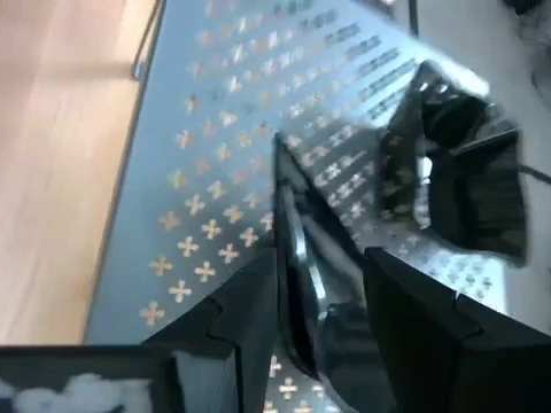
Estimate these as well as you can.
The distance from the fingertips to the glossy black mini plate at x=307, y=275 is 1.5 centimeters.
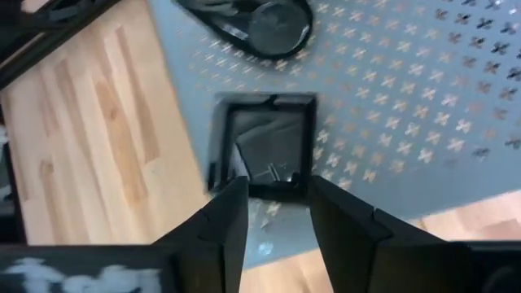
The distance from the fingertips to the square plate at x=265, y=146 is 4.8 centimeters.
